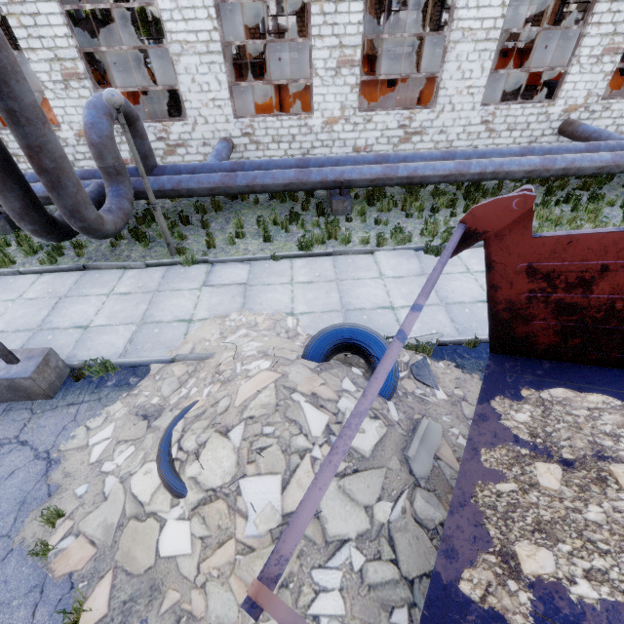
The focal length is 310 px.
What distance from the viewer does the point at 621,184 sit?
10.3 metres

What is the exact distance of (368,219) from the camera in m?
9.02

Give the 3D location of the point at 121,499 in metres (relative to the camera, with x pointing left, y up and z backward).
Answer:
(2.18, -2.14, -3.56)

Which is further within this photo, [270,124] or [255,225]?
[270,124]

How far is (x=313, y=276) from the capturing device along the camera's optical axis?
7.07 meters

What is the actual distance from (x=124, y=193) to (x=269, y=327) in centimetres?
517

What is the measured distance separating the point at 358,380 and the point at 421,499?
5.01ft

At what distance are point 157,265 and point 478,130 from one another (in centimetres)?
1250

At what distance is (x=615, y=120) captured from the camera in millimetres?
12016

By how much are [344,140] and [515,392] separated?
11591mm

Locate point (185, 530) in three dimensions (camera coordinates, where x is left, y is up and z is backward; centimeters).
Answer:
(126, -218, -311)

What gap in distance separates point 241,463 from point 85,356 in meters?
4.06

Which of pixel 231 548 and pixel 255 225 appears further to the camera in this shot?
pixel 255 225

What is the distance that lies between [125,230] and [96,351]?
16.1 feet

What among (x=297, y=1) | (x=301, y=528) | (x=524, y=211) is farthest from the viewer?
(x=297, y=1)

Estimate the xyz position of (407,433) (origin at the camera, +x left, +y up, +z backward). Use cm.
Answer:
(-118, -151, -387)

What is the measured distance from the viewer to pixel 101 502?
12.3 ft

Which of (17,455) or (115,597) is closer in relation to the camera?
(115,597)

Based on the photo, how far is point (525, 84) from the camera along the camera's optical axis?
22.6m

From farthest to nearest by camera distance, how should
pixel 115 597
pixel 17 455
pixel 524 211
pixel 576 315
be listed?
pixel 17 455
pixel 115 597
pixel 576 315
pixel 524 211

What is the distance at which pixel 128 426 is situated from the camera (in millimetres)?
4449

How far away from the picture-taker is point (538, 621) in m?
1.79

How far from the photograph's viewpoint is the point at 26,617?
3059mm
